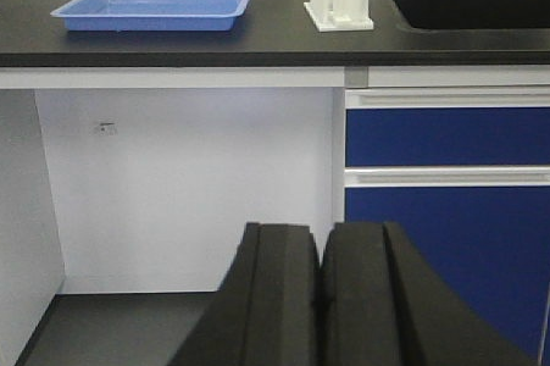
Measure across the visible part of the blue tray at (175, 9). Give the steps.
Physical size ≈ 32.8 cm
Endpoints: (57, 9), (244, 9)
Size in the image = 244 - 57 = 187 px
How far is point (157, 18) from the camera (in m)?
1.032
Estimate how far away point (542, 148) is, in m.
1.032
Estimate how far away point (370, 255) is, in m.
0.104
